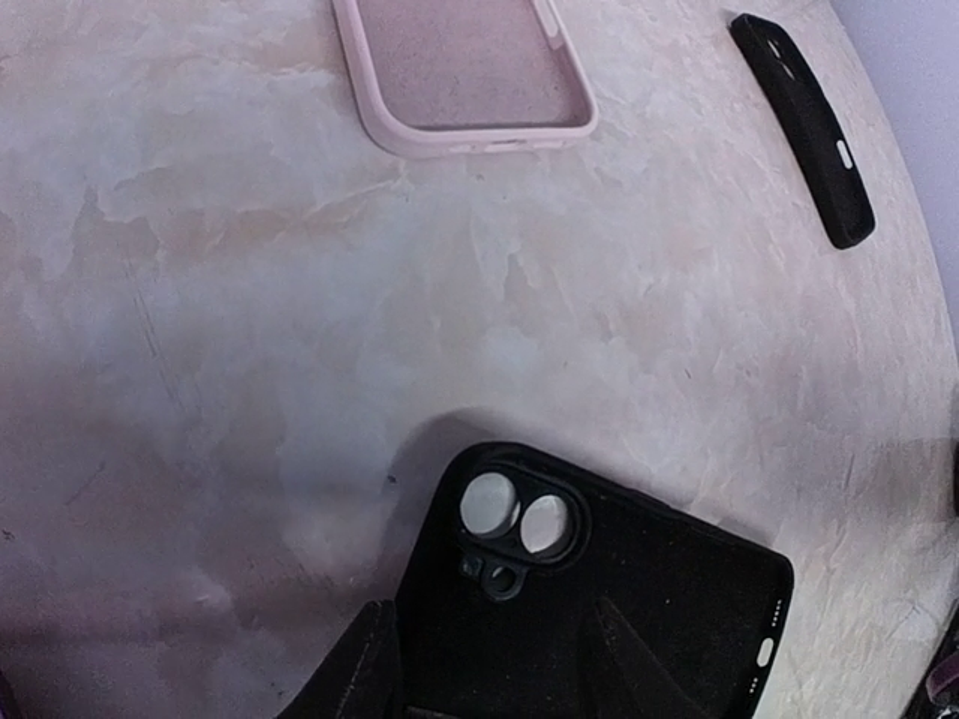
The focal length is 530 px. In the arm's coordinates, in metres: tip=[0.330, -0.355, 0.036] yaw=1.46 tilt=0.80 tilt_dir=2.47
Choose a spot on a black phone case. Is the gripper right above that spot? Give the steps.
Black phone case: at (487, 650)
Going straight down, the gripper lands at: (434, 594)
Offset right in the image ≈ 0.014 m
Offset up in the image ≈ -0.017 m
Image right, in the arm's axes = (cos(yaw), sin(yaw)) = (cos(1.46), sin(1.46)) = (0.111, 0.994)
Image up, in the arm's axes = (-sin(yaw), cos(yaw)) = (-0.994, 0.111)
Move = offset right · image right + offset up · image up = 0.014 · (0.111, 0.994) + (-0.017) · (-0.994, 0.111) = (0.018, 0.012) m
New position = tip + move = (0.330, -0.355) + (0.018, 0.012) = (0.348, -0.343) m
Distance to move = √(0.018² + 0.012²) = 0.022 m
Lined up (within 0.02 m)? 0.022 ≥ 0.02, so no
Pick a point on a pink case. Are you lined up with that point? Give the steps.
Pink case: at (454, 75)
Going straight down, the gripper lands at: (434, 594)
Offset right in the image ≈ 0.003 m
Offset up in the image ≈ 0.142 m
Image right, in the arm's axes = (cos(yaw), sin(yaw)) = (cos(1.46), sin(1.46)) = (0.111, 0.994)
Image up, in the arm's axes = (-sin(yaw), cos(yaw)) = (-0.994, 0.111)
Move = offset right · image right + offset up · image up = 0.003 · (0.111, 0.994) + 0.142 · (-0.994, 0.111) = (-0.141, 0.019) m
New position = tip + move = (0.330, -0.355) + (-0.141, 0.019) = (0.189, -0.336) m
Distance to move = √((-0.141)² + 0.019²) = 0.142 m
Lined up (within 0.02 m)? 0.142 ≥ 0.02, so no
